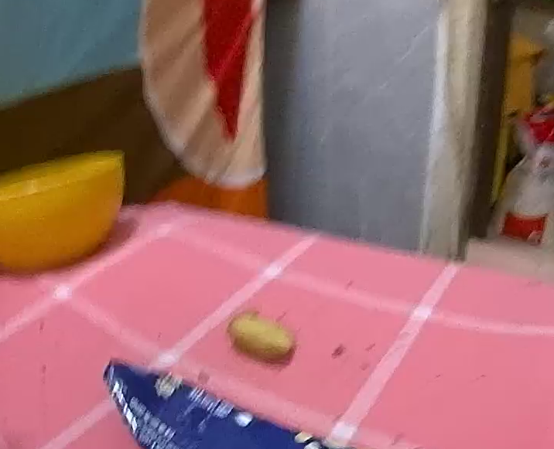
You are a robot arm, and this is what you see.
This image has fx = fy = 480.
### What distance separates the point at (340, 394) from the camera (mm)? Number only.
210

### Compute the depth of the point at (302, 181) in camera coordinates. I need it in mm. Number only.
781

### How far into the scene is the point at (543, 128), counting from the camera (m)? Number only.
1.334

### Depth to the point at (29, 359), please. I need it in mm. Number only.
239

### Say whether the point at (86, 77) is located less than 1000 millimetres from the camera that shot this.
Yep.

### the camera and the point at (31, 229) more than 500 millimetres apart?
Nope.

